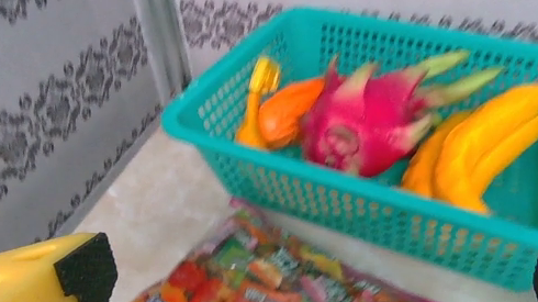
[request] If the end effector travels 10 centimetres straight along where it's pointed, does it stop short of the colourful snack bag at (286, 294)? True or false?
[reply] true
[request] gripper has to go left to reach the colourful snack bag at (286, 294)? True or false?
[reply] true
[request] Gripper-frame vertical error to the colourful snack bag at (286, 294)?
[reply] down: 17.2 centimetres
